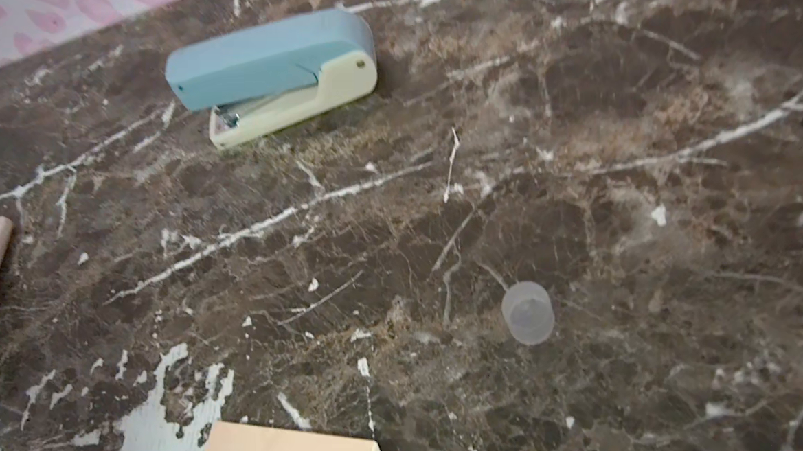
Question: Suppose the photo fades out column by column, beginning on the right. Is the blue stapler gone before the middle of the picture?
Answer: no

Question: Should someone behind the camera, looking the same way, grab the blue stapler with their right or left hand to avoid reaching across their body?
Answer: left

